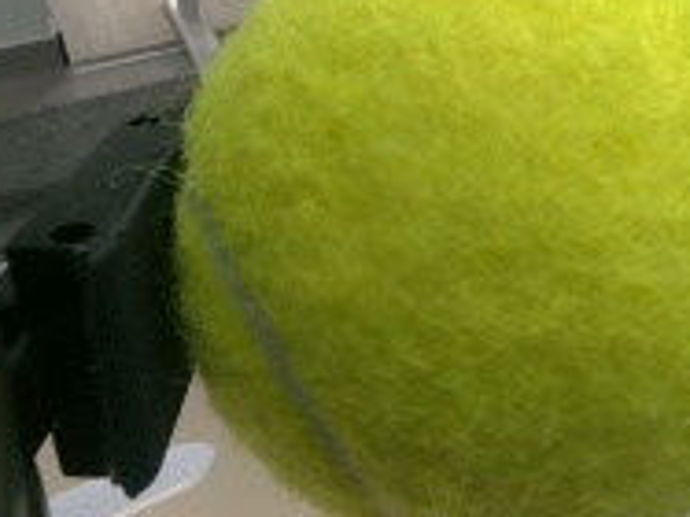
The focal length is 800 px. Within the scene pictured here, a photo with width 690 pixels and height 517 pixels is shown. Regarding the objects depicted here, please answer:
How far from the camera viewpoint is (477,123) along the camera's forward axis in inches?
2.56

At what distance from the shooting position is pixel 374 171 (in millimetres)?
68

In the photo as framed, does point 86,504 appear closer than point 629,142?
No

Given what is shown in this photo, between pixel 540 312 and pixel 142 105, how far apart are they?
1684 mm

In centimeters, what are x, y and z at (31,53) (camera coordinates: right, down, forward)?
(-62.6, -41.5, 167.3)

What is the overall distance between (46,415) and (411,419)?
0.127ft

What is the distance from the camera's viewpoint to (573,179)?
6.4 centimetres

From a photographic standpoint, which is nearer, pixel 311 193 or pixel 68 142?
pixel 311 193

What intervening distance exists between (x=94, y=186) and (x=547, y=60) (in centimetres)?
5.2

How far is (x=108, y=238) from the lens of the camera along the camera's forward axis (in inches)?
3.21

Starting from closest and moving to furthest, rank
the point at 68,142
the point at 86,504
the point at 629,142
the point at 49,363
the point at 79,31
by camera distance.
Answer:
the point at 629,142 → the point at 49,363 → the point at 86,504 → the point at 68,142 → the point at 79,31

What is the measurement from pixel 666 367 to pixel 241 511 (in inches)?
9.20

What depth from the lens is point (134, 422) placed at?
0.09m

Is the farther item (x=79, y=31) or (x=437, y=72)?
(x=79, y=31)

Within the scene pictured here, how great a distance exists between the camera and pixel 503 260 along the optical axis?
0.07 m

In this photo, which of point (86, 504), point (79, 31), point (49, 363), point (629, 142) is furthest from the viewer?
point (79, 31)

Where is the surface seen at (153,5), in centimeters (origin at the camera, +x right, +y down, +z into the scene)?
(-45.2, -60.5, 194.5)

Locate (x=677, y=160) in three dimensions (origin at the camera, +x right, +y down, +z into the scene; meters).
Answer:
(0.027, -0.008, 0.063)

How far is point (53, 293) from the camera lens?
81 mm

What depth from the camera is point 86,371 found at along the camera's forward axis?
84 mm

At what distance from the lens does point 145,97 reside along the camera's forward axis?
1.69m
